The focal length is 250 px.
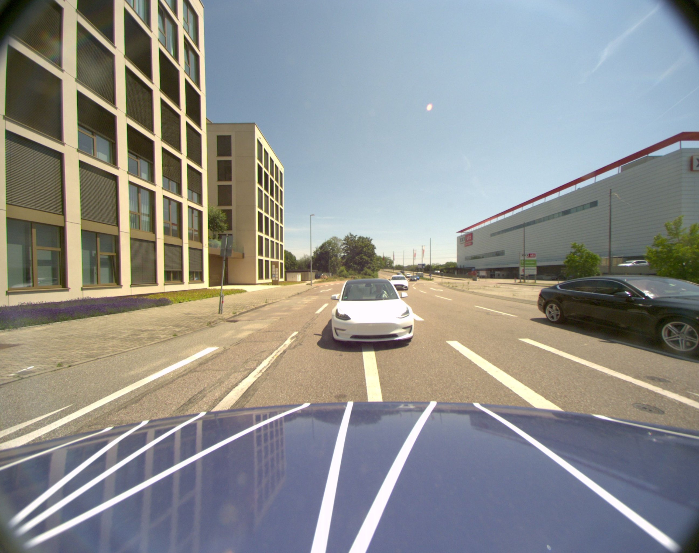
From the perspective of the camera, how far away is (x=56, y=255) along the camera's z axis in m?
12.0

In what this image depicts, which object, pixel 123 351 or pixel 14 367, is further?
pixel 123 351

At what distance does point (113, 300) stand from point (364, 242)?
6744 centimetres

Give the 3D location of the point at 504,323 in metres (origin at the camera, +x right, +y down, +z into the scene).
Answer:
(4.95, 1.43, 7.93)

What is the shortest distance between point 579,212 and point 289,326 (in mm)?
98754

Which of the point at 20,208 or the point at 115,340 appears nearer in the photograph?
the point at 115,340

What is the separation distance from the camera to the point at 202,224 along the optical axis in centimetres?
2266

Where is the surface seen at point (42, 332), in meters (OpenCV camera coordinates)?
(-9.49, 1.63, 7.56)

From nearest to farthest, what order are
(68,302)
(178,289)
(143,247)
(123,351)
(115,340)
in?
(123,351) < (115,340) < (68,302) < (143,247) < (178,289)

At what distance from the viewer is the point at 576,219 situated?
74908mm

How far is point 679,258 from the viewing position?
81.1 feet

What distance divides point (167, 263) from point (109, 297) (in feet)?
16.6

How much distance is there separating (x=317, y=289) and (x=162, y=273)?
48.7ft

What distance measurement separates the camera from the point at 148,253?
55.3ft

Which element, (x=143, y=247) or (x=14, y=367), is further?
(x=143, y=247)

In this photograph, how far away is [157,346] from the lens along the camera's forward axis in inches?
261

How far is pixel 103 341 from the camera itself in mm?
6876

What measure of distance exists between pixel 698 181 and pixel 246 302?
87735 millimetres

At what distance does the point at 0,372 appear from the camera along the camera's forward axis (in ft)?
15.3

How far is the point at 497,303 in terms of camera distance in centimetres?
1323

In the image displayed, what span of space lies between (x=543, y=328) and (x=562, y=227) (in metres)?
98.3

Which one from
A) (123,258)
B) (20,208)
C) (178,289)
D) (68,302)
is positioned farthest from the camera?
(178,289)

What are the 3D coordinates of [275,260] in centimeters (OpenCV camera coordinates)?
(-1332, -331, 4316)
